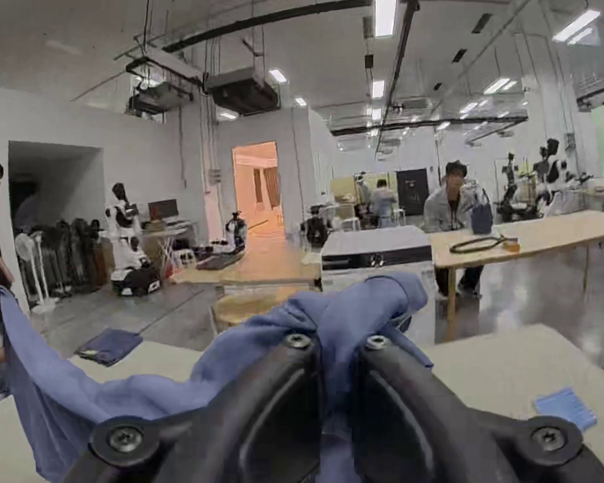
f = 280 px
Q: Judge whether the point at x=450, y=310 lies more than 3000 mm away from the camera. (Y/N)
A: N
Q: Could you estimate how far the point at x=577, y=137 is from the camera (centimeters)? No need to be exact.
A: roughly 382 cm
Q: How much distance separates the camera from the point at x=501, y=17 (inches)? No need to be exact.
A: roughly 171 in
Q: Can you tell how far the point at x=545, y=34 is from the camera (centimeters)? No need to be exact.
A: roughly 352 cm
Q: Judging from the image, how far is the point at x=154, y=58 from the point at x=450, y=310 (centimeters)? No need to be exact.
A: roughly 471 cm
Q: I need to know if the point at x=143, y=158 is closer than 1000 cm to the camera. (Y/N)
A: Y
